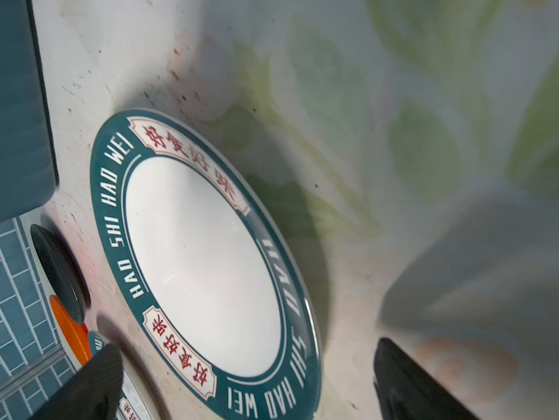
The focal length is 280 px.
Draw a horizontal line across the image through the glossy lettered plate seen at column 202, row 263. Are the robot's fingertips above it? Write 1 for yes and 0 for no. 0.
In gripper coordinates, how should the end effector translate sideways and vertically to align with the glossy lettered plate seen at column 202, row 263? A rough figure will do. Left 2 cm; down 2 cm.
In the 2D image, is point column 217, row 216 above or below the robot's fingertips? Above.
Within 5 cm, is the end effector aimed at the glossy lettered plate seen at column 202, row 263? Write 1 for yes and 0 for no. 1
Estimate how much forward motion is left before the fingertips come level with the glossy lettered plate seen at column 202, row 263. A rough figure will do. 7 cm.
